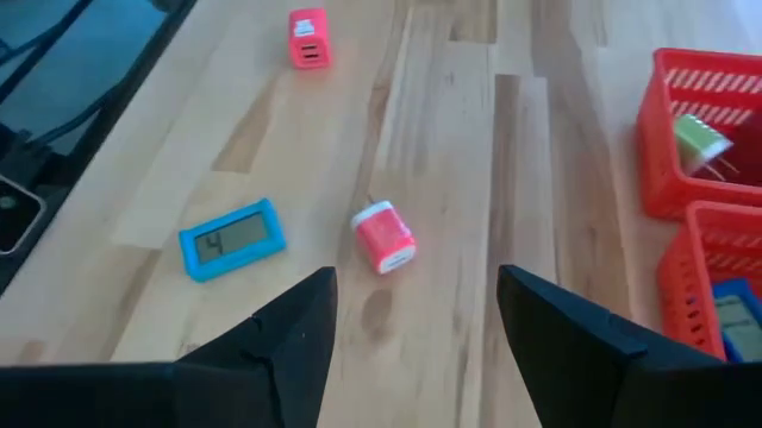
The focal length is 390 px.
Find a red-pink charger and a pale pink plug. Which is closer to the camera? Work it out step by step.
Red-pink charger: at (308, 38), depth ≈ 32.4 cm
Pale pink plug: at (383, 238), depth ≈ 23.3 cm
Compare the depths: 23.3 < 32.4
Answer: pale pink plug
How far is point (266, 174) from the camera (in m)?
0.30
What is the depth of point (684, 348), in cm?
6.2
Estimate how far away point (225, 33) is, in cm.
38.1
